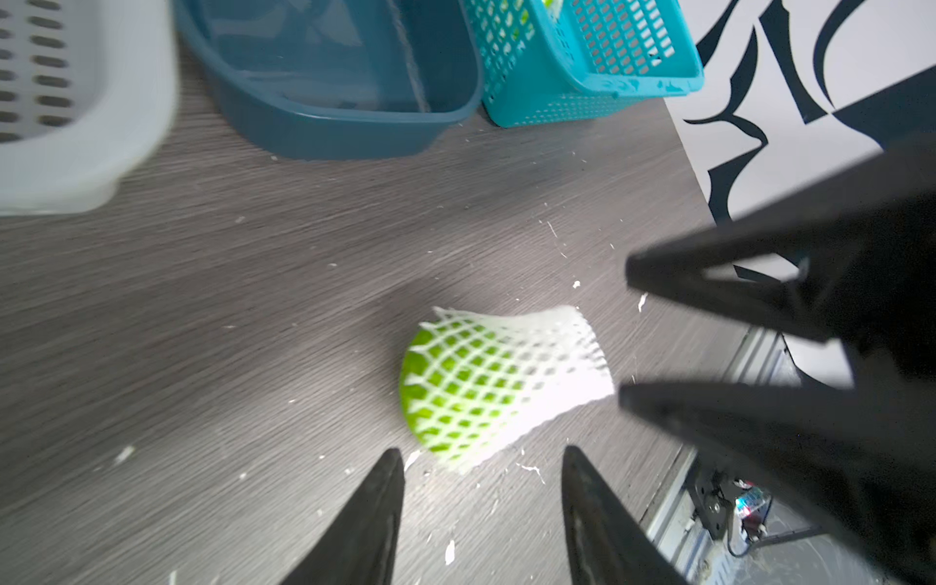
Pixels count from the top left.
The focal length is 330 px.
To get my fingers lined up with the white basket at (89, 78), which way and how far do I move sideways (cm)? 10.2cm left
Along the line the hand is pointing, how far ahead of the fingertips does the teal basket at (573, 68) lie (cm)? 18.6cm
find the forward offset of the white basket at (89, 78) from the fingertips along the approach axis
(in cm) 3.7cm
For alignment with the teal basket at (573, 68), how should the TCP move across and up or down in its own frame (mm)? 63mm right; 108mm up
